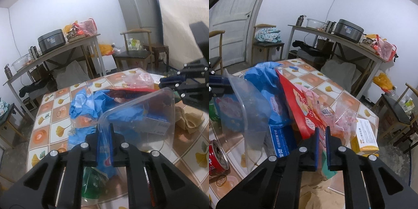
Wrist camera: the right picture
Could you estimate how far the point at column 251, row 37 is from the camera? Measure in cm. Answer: around 112.7 centimetres
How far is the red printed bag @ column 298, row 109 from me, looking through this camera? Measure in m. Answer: around 0.123 metres
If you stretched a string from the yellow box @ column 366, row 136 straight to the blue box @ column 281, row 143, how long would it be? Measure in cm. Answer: around 21.8 centimetres
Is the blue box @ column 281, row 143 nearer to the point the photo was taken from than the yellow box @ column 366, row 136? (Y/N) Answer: Y
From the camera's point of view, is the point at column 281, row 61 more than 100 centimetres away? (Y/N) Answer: N
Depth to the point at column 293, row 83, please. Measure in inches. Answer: around 15.4 inches
